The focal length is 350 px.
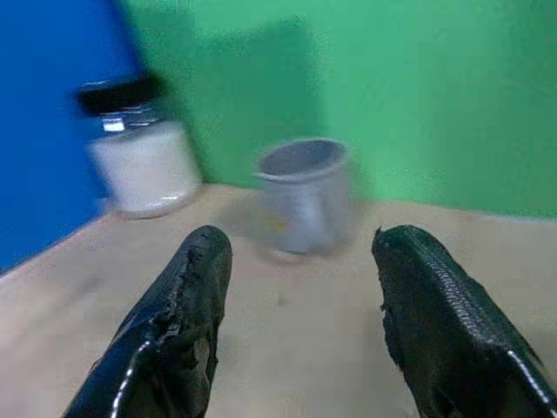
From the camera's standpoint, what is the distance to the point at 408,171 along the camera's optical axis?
34.4 centimetres

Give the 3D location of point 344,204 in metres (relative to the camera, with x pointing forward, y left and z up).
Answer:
(0.316, -0.058, 0.001)

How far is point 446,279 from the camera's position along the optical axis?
69 mm

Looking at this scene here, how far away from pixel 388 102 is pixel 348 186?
84 millimetres

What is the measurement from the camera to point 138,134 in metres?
0.415

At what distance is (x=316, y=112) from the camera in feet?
1.192

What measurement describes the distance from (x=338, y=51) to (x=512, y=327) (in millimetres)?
304

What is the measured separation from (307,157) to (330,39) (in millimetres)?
108

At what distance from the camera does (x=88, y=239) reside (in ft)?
1.453

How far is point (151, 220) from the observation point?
17.63 inches

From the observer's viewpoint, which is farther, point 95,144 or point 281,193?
point 95,144

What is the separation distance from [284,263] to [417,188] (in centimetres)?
15.2

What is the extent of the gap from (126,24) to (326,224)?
0.394m

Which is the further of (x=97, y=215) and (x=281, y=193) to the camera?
(x=97, y=215)

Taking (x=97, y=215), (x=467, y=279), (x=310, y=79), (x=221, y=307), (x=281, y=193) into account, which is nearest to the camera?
(x=467, y=279)

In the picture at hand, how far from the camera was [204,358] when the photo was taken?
0.238 feet

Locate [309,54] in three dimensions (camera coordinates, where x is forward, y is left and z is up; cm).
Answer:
(33.5, -2.9, 14.3)

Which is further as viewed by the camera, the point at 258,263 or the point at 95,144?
the point at 95,144

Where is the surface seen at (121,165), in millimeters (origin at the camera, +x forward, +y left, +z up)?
(421, 188, 48)

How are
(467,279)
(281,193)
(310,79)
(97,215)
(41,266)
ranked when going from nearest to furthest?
(467,279)
(281,193)
(310,79)
(41,266)
(97,215)

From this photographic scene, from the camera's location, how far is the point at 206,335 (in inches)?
2.92

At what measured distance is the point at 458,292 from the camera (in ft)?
0.216

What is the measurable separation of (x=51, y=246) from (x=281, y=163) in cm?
32.0
